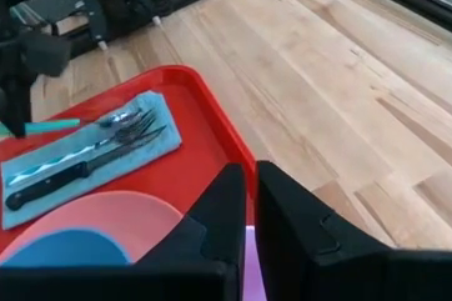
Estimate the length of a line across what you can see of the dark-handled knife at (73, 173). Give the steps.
Actual span: about 20.5 cm
Edge pixels: (6, 205), (159, 134)
Apparent span = sqrt((159 - 6)^2 + (205 - 134)^2) = 169 px
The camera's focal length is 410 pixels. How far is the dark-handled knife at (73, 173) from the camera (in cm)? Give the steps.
Distance from the camera = focal length * actual span / apparent span = 410 * 20.5 / 169 = 49.7 cm
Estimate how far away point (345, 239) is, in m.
0.064
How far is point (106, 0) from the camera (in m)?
0.717
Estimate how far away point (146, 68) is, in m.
0.646
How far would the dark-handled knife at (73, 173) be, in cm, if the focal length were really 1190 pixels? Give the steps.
Distance from the camera = focal length * actual span / apparent span = 1190 * 20.5 / 169 = 144.3 cm
